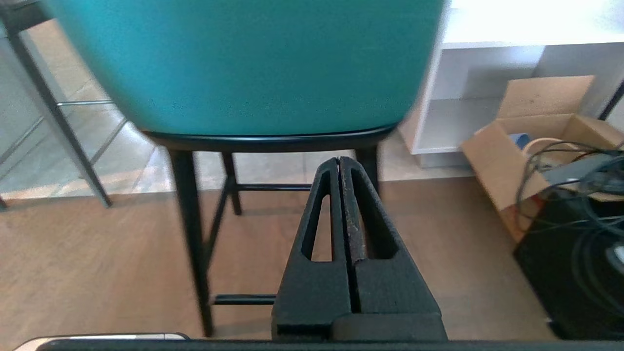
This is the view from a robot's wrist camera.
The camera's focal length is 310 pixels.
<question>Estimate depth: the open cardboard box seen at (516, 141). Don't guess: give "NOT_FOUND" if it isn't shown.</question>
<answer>0.926 metres</answer>
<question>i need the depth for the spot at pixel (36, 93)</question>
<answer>0.770 metres</answer>
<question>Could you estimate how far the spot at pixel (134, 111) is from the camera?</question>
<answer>0.330 metres</answer>
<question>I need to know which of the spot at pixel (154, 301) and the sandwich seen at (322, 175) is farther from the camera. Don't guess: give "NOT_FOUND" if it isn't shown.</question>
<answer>NOT_FOUND</answer>
